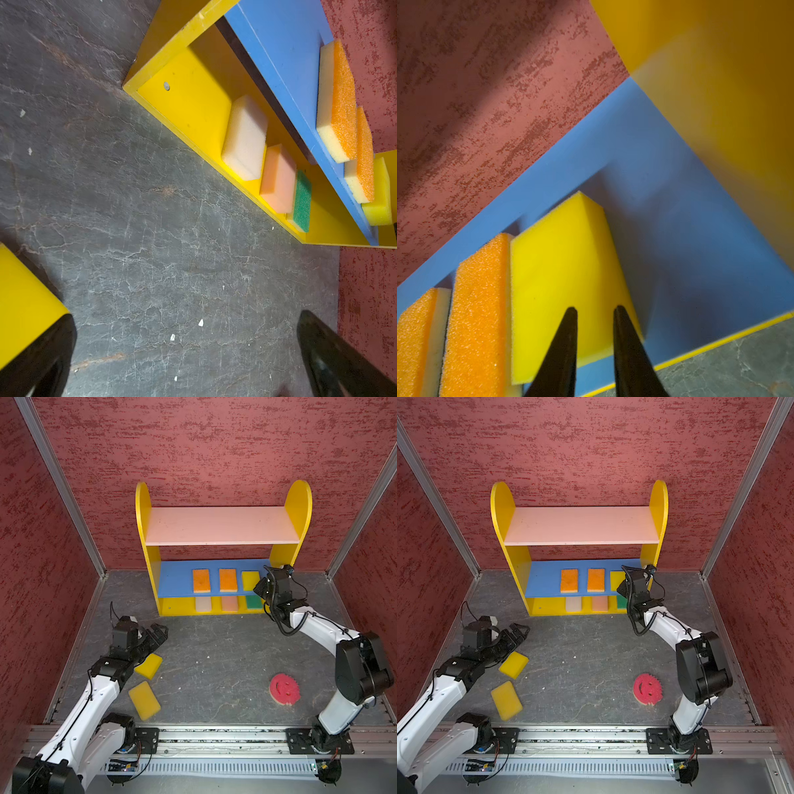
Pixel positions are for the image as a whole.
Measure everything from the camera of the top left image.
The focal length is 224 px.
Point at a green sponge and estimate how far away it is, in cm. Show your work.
Location: (302, 201)
Endpoints: (297, 230), (302, 171)
Size in pixels = √((302 − 297)² + (230 − 171)²) = 59 px
True size ≈ 12.3 cm
Distance = focal length × true size ÷ size in pixels = 224 × 12.3 ÷ 59 = 46.7 cm
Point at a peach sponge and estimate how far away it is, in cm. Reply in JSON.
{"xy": [277, 179], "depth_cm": 39.2}
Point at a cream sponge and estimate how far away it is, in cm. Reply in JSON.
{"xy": [245, 137], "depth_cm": 33.6}
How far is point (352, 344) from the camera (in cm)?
67.4
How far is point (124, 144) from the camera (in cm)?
24.2
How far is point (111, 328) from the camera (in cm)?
21.6
